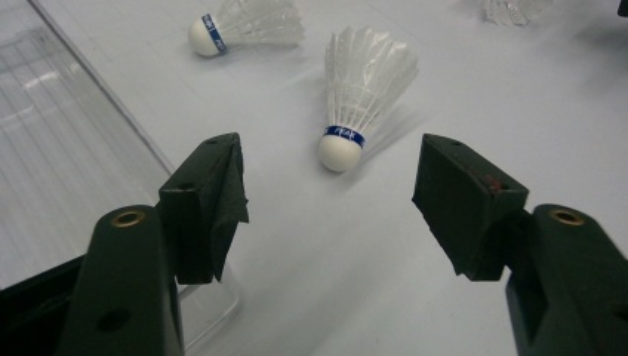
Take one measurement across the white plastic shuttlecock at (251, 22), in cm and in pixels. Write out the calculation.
True size ≈ 8.0 cm
Edge pixels: (189, 32), (299, 16)
Apparent size = √((299 - 189)² + (32 - 16)²) = 111 px
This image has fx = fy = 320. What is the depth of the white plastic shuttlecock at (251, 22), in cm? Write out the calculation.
Distance from the camera = focal length × true size / apparent size = 320 × 8.0 / 111 = 23.1 cm
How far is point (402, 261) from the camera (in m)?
0.180
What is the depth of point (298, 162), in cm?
20.5
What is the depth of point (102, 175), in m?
0.186
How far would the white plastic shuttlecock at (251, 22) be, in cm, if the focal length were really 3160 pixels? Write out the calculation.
Distance from the camera = focal length × true size / apparent size = 3160 × 8.0 / 111 = 227.7 cm
